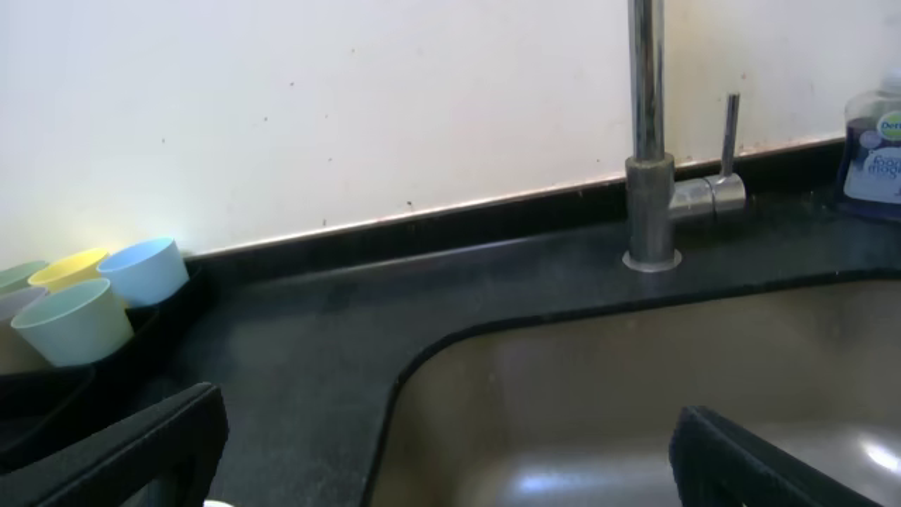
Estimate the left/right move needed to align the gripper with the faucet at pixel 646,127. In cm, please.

12.4 cm to the right.

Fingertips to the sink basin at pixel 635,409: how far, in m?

About 0.266 m from the sink basin at pixel 635,409.

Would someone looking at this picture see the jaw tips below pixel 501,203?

Yes.

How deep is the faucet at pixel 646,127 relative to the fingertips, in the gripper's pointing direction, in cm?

I'd say 27.0 cm.

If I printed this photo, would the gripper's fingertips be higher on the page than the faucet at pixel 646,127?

No.

